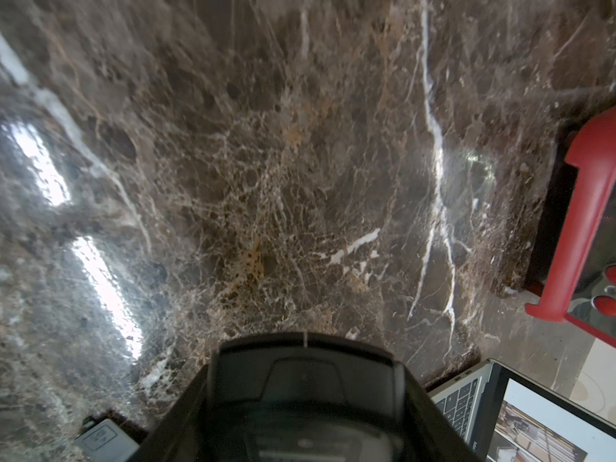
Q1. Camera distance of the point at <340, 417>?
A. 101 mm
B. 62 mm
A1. B

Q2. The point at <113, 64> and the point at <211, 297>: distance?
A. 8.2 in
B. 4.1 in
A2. B

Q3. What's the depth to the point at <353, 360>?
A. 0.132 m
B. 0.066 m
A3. B

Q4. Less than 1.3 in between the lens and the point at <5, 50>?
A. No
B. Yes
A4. A

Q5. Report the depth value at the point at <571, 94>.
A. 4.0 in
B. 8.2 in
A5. B

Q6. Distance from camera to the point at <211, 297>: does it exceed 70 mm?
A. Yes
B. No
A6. A

